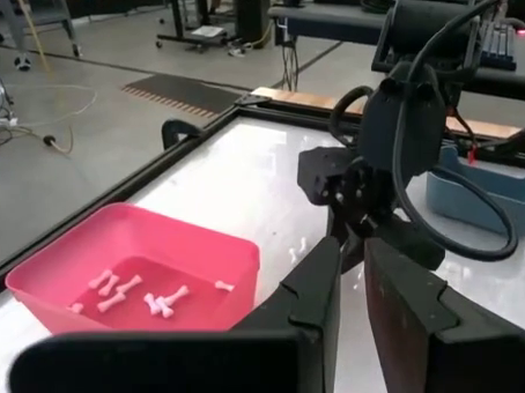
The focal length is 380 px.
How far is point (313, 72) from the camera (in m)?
3.612
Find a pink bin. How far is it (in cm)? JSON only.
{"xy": [132, 242], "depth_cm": 41.2}
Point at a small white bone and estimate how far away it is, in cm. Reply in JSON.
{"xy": [96, 282], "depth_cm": 38.0}
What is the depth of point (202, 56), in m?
4.022
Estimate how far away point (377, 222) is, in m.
0.315
